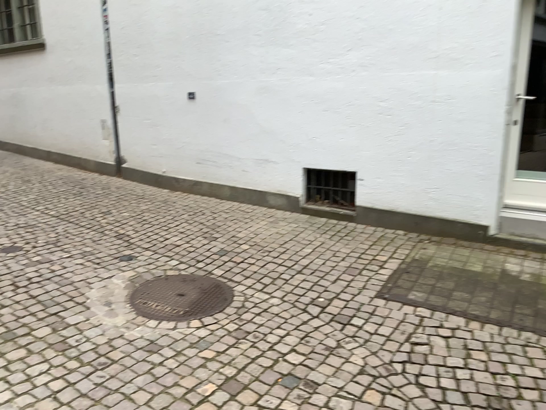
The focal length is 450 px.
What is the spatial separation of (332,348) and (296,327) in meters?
0.31

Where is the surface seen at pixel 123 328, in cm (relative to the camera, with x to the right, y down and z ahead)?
(-88, 75, 276)

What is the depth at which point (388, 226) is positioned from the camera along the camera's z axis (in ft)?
14.5

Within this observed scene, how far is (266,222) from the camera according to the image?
4.70 m

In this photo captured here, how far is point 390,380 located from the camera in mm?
2338

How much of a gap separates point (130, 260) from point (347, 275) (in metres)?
1.80

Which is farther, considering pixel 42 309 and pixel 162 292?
pixel 162 292

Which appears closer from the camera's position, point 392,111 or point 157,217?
point 392,111

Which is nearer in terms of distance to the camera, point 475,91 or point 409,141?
point 475,91

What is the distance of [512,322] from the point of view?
111 inches

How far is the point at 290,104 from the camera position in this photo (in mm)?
4742

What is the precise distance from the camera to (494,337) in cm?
267

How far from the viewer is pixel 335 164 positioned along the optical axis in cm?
458

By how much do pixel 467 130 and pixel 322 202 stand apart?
167 centimetres

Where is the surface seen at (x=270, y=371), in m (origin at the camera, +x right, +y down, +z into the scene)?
(0.01, 0.87, 2.38)

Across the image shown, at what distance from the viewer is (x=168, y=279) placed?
3.51m

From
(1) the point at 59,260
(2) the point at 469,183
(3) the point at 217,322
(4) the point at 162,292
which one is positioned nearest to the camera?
(3) the point at 217,322

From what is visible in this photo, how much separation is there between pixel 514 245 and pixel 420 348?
1.83 m

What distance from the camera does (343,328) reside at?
2.83 metres

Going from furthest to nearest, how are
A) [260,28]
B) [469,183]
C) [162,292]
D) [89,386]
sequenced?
1. [260,28]
2. [469,183]
3. [162,292]
4. [89,386]

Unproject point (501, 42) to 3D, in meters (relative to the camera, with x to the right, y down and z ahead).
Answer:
(1.84, -1.29, 3.60)

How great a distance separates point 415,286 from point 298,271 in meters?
0.90

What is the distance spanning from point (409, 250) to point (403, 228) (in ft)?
1.46
